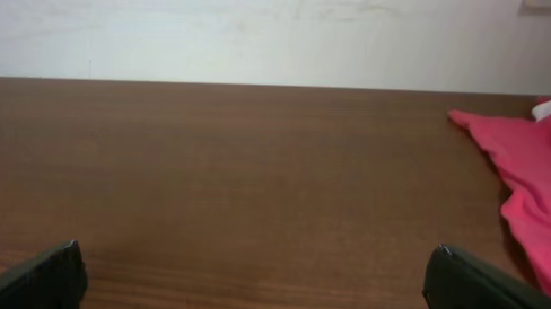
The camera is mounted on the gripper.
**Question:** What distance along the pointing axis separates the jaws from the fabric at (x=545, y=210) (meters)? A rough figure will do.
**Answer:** That'd be 0.21 meters.

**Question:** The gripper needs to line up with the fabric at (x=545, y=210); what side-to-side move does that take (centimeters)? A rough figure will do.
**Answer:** My estimate is 27 centimeters right.

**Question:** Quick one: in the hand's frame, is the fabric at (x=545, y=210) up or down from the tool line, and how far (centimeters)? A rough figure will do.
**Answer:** Go 14 centimeters down.

